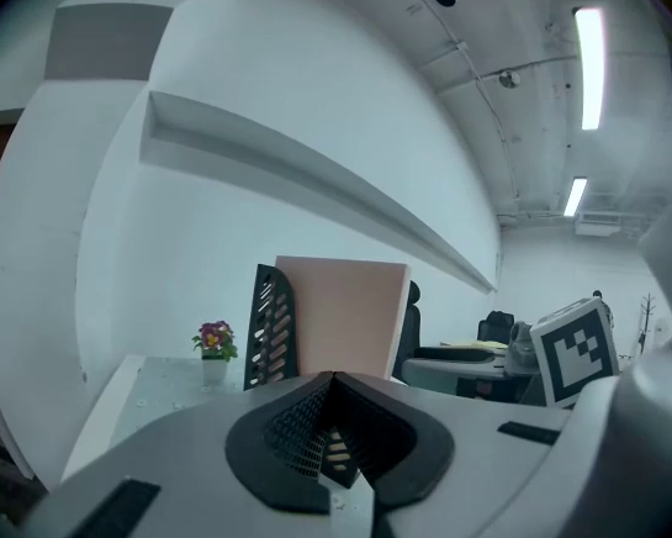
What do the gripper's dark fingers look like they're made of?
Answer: Black plastic or rubber.
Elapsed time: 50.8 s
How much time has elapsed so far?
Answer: The elapsed time is 50.8 seconds.
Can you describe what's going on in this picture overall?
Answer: This is a wide, fisheye-style view of a pale office-like room, seen from a gripper whose dark, perforated jaws are at the bottom centre. Ahead are a flat, pale pinkish panel, a dark slotted object and a small potted plant against a white wall. Desks, dark office chairs and a box with a black-and-white square marker are off to the right, under long ceiling lights.
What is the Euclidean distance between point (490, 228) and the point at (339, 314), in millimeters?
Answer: 3825 millimeters
